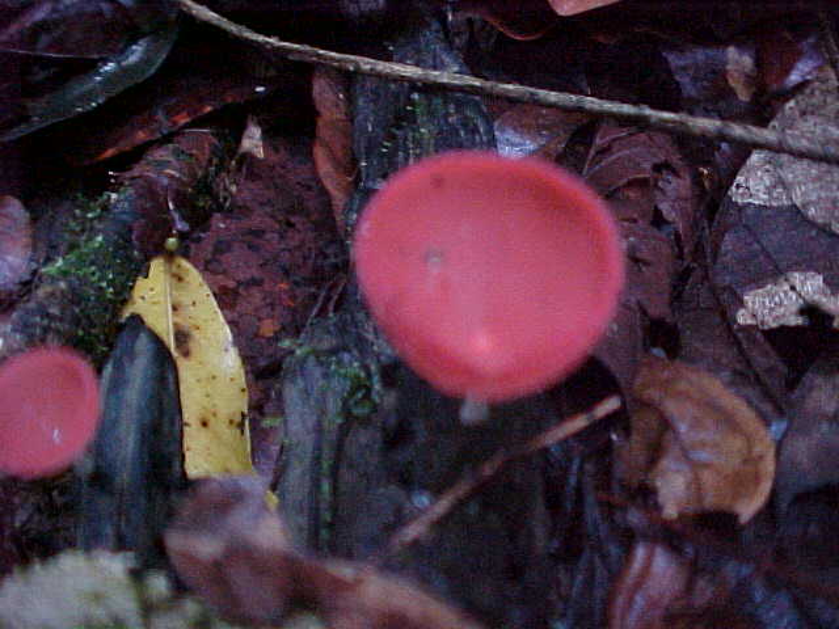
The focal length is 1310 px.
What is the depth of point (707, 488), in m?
0.155
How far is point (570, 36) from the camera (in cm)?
20.6
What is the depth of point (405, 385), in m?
0.157
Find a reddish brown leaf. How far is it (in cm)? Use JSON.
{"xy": [269, 253], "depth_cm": 19.4}
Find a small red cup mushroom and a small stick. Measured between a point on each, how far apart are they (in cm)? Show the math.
Small red cup mushroom: at (489, 271), depth ≈ 13.8 cm
Small stick: at (489, 472), depth ≈ 14.9 cm
Gap in the image plane ≈ 2.2 cm
Depth gap = 14.9 − 13.8 = 1.1 cm
Distance = √(gap in the image plane² + depth gap²) = √(2.2² + 1.1²) = 2.5 cm
